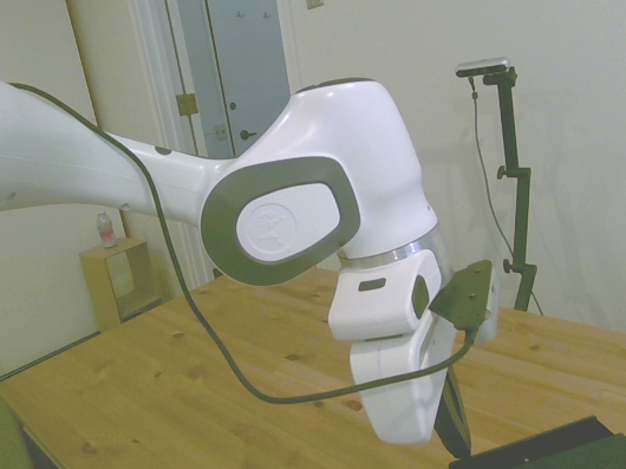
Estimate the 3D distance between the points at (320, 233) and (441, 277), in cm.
10.5
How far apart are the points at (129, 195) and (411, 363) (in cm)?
26.7
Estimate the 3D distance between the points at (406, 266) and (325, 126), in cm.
11.7
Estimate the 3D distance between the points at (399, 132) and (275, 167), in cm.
9.6
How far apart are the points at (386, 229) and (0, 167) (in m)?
0.260
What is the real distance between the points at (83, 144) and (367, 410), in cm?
29.5
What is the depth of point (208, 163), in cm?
42.3
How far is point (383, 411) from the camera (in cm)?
31.5
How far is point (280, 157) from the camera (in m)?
0.321
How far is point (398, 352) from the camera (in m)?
0.309
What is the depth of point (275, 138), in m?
0.329
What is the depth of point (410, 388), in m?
0.304
